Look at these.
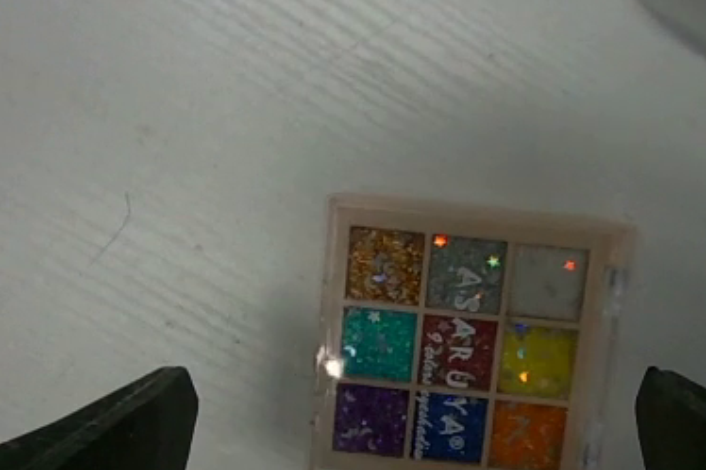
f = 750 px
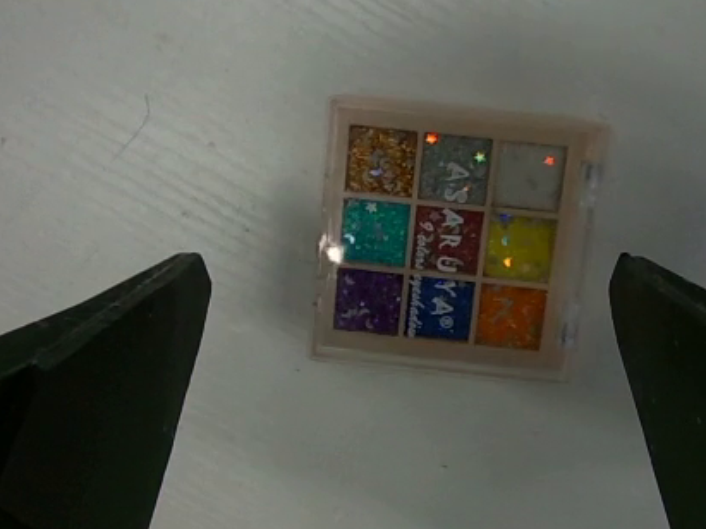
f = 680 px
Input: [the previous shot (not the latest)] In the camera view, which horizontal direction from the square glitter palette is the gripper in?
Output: Left
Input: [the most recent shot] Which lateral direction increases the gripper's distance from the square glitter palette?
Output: Left
